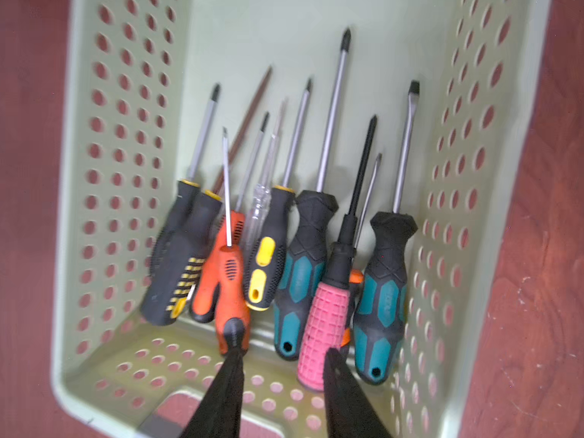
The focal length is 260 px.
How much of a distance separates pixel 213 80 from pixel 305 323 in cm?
18.1

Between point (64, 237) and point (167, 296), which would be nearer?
point (64, 237)

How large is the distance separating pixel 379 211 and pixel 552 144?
0.330 ft

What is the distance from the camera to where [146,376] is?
0.575ft

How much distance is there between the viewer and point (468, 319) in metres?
0.091

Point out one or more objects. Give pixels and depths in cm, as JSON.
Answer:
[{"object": "orange handle", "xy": [227, 279], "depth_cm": 17.8}, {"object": "pink handle", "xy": [322, 327], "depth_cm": 14.8}]

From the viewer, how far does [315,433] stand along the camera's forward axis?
14.8 cm

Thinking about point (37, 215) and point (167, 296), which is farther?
point (37, 215)

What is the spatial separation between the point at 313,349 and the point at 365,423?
0.294 feet

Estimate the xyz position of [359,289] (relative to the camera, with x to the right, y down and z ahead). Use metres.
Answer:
(0.044, 0.043, 0.166)

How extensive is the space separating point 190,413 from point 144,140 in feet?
0.554

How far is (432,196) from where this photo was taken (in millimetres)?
148

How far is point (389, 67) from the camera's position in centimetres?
16.7

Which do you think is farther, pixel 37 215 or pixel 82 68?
pixel 37 215

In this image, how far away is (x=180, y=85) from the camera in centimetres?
20.7

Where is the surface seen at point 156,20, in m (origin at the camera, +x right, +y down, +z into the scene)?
(-0.097, -0.133, 0.184)

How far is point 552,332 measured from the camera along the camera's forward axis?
152mm

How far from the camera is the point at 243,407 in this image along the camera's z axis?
15.7cm
